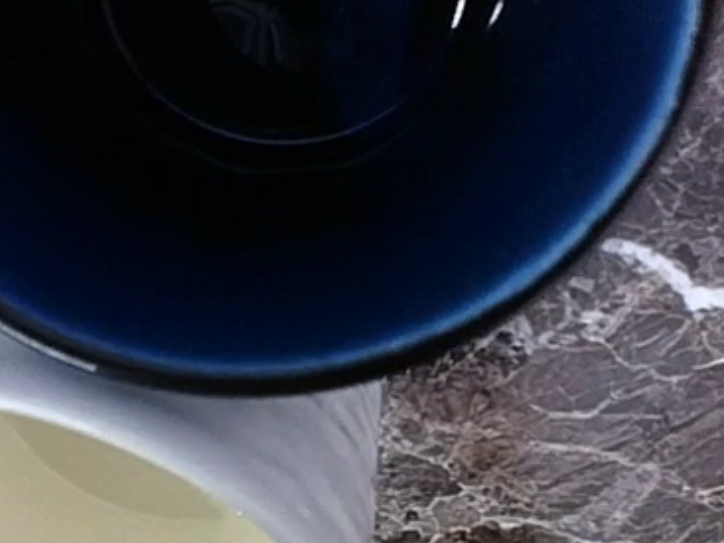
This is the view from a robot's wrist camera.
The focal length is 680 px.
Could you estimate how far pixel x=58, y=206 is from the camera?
approximately 0.078 m
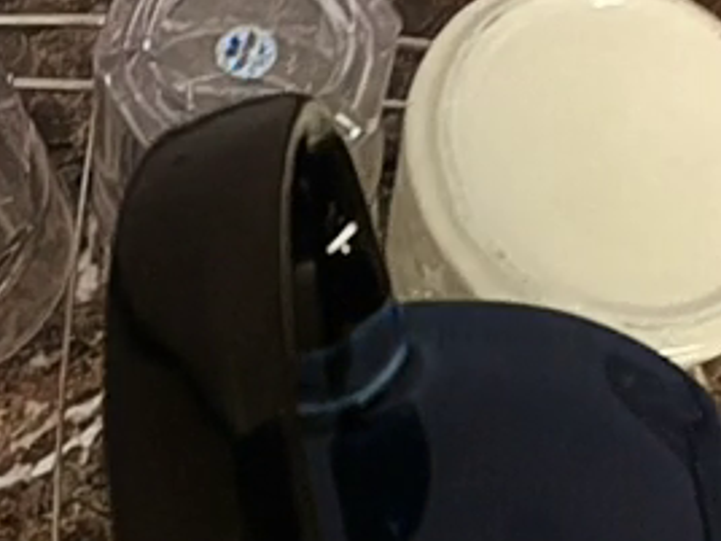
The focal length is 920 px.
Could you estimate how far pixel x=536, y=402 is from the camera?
approximately 0.087 m
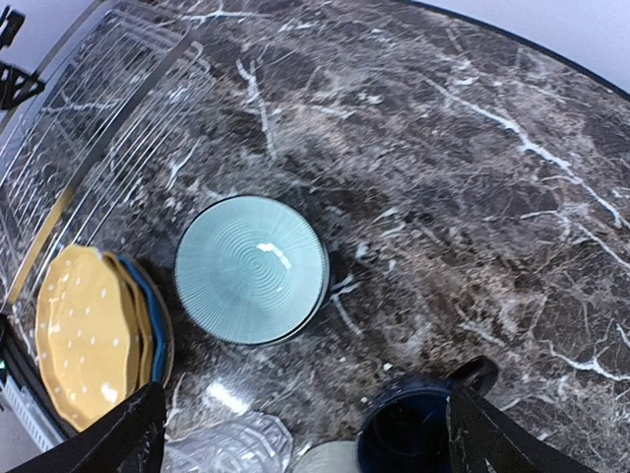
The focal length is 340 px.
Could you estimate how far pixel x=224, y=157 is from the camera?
approximately 0.365 m
